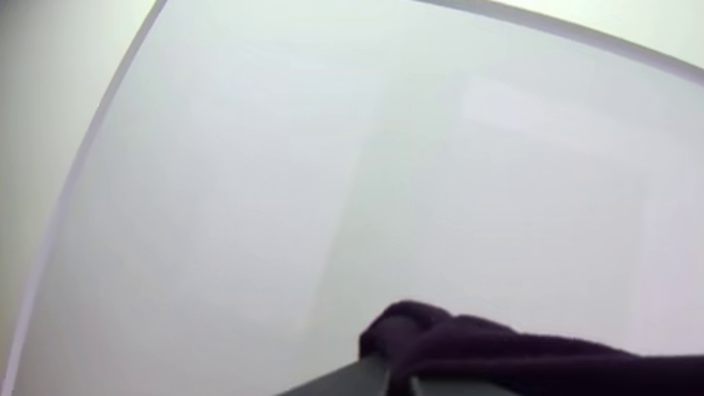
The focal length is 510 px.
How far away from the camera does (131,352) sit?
0.702 metres

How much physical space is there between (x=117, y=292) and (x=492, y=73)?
0.688 meters

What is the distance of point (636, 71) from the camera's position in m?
0.754

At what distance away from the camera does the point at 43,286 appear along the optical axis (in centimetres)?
76.2

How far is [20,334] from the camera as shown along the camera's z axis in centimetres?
73.8

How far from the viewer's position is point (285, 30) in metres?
0.865

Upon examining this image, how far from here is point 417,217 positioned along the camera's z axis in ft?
2.361

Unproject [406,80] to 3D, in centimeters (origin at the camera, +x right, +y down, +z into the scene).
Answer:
(8.5, -18.7, 79.7)

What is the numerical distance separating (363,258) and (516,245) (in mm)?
215

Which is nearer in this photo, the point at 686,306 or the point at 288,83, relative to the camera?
the point at 686,306

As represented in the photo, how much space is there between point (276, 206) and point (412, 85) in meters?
0.284

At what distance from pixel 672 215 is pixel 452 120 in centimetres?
37.2

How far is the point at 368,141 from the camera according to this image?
2.522 ft

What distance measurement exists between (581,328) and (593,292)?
54 mm

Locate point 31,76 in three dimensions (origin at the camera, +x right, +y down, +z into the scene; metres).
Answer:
(-0.696, -0.271, 0.931)

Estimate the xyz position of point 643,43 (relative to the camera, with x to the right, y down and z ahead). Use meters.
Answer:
(0.494, -0.275, 0.749)

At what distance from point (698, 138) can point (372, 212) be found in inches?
21.79

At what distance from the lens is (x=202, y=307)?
0.712 meters

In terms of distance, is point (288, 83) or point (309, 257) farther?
point (288, 83)

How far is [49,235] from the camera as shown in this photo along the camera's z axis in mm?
794
